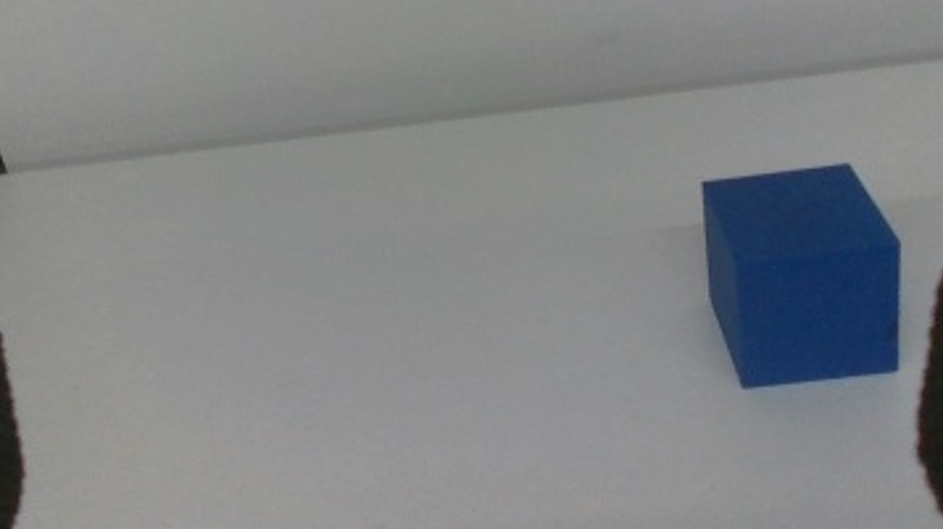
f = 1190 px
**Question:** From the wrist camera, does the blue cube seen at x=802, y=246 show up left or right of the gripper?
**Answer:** right

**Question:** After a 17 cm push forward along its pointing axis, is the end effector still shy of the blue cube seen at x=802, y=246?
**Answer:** yes

